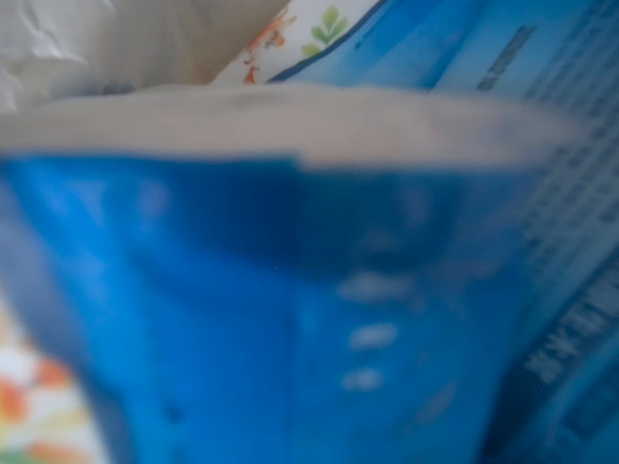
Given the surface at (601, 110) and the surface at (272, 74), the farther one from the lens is the surface at (272, 74).
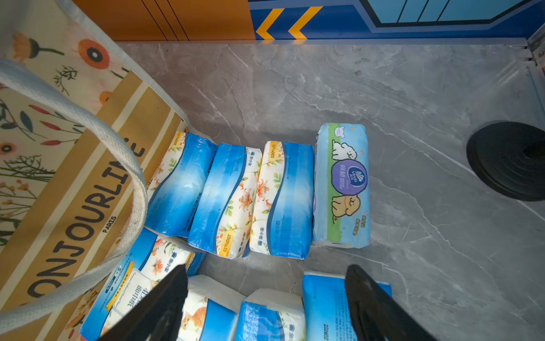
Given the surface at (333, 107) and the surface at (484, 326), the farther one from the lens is the surface at (333, 107).
